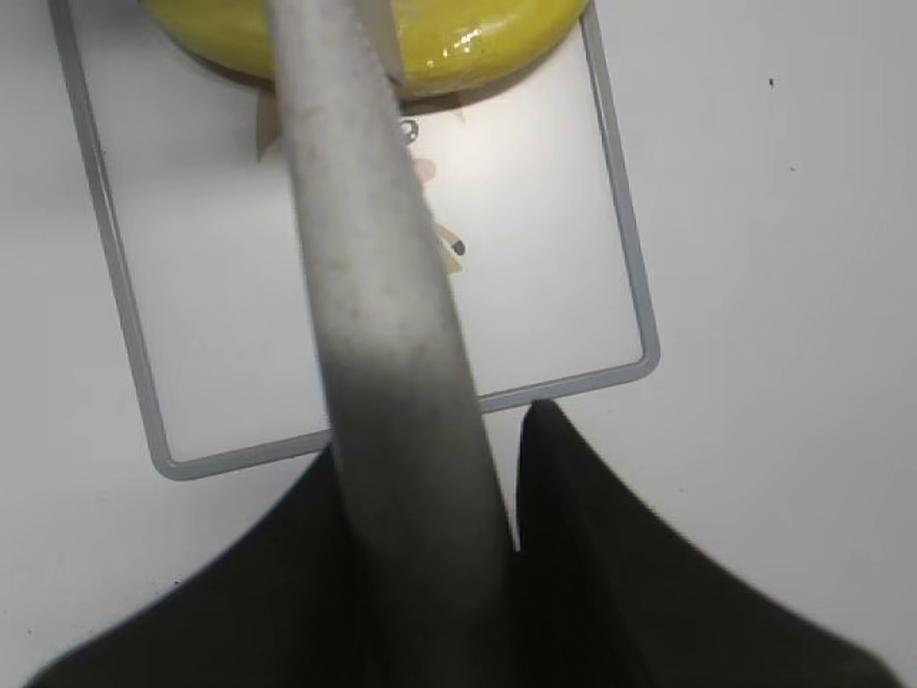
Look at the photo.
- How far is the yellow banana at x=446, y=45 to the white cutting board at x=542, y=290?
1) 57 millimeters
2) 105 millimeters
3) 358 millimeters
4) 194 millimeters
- 2)
